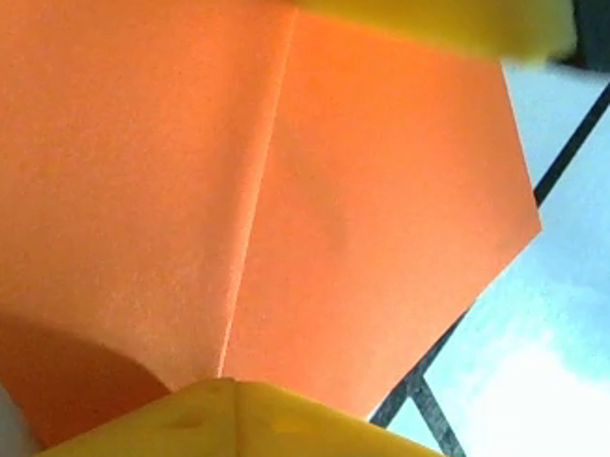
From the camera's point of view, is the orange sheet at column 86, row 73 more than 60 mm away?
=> yes
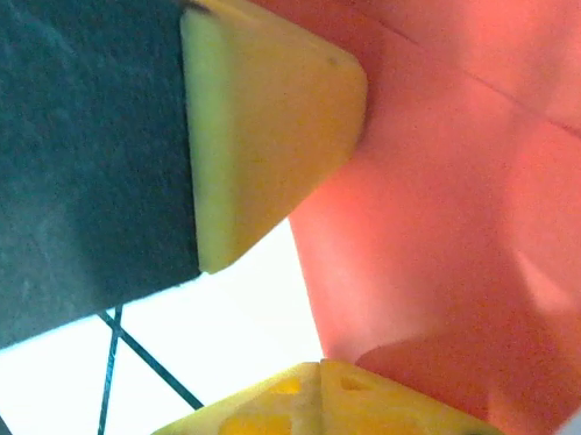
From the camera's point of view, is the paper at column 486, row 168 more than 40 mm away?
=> yes
